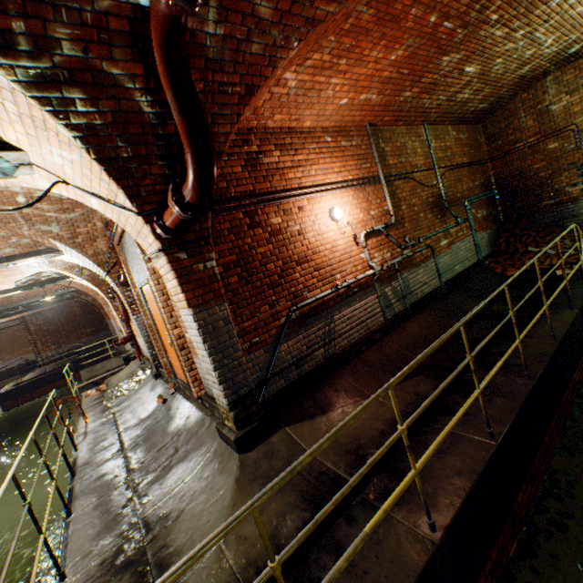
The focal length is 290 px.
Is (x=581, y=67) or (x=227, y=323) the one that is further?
(x=581, y=67)

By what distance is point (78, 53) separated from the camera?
7.10 ft

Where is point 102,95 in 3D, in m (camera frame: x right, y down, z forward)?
(-1.57, -1.63, 2.41)

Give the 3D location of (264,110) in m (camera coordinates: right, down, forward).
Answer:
(-0.38, -2.57, 4.14)

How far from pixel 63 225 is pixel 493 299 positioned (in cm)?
937

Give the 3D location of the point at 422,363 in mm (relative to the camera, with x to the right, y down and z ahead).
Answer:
(2114, 1171, 4715)

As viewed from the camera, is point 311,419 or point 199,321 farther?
point 311,419

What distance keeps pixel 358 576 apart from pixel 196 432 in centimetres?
309

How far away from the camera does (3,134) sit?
273 centimetres

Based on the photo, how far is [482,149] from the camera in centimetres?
904

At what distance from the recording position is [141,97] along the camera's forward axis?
2.59 m

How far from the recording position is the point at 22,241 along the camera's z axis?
6.24 m

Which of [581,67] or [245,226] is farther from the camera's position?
[581,67]

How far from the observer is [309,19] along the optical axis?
9.53 feet

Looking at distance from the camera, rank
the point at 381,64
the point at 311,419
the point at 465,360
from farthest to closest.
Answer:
the point at 381,64 > the point at 311,419 > the point at 465,360

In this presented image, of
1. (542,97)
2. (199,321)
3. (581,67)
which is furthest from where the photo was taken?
(542,97)

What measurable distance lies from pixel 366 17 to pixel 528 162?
25.9ft

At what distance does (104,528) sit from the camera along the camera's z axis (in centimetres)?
362

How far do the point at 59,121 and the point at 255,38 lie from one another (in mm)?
1900

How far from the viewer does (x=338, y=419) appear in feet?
12.8

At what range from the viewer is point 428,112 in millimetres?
6594

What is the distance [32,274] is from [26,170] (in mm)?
8861

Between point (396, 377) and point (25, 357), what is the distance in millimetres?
38034
